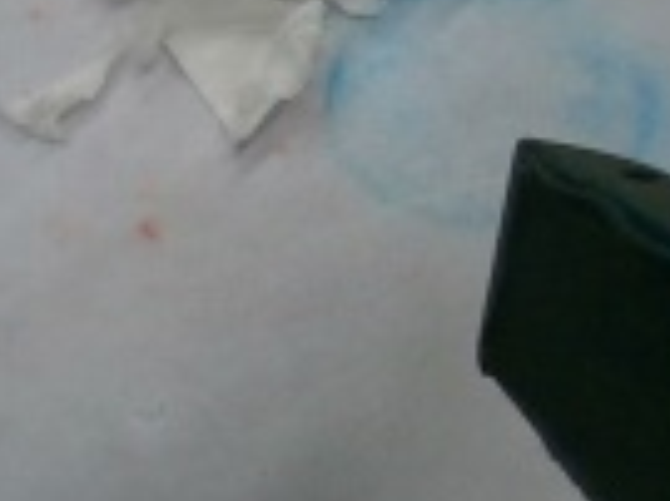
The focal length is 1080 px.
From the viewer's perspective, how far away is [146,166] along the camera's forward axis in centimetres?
16.6

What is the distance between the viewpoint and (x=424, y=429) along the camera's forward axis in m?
0.141

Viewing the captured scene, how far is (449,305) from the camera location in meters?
0.151

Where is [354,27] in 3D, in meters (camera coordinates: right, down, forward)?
(0.002, -0.035, 0.176)

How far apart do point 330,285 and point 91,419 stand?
38 millimetres

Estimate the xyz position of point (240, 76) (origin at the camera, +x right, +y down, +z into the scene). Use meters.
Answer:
(-0.015, -0.027, 0.168)

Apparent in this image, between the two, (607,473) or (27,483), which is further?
(27,483)

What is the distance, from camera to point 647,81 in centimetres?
16.8

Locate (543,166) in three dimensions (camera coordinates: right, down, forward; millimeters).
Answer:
(18, -8, 105)

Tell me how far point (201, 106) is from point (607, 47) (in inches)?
2.34

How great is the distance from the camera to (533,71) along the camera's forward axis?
0.560ft

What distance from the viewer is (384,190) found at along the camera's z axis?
0.528 ft

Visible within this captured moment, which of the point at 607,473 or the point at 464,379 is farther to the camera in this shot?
the point at 464,379

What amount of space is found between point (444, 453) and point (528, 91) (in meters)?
0.058

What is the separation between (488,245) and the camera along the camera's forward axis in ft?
0.509

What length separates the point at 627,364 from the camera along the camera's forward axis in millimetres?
96

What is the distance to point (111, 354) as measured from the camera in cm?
14.9

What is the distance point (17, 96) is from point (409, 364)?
3.14 inches

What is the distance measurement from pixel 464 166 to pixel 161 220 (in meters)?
0.044

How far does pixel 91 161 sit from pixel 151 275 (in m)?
0.025
